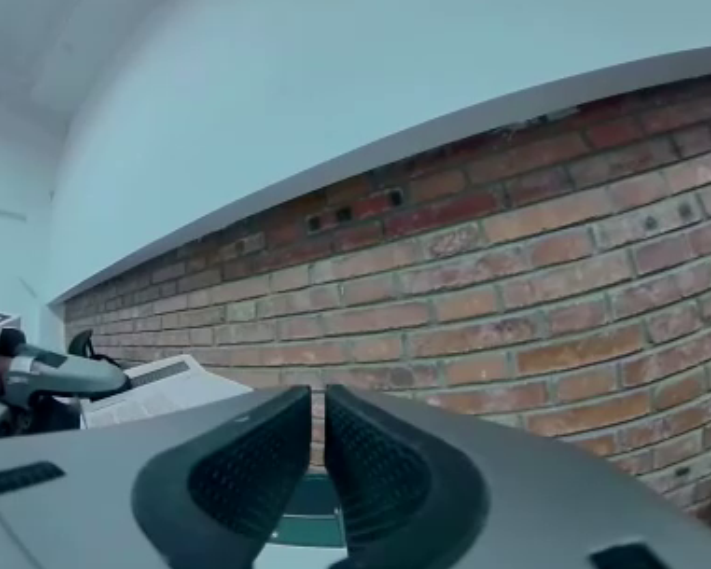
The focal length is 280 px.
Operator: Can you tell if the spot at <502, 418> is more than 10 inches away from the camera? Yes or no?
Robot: yes
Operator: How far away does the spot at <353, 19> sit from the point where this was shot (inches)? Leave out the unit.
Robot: 19.0
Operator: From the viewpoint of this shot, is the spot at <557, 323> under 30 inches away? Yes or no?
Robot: yes
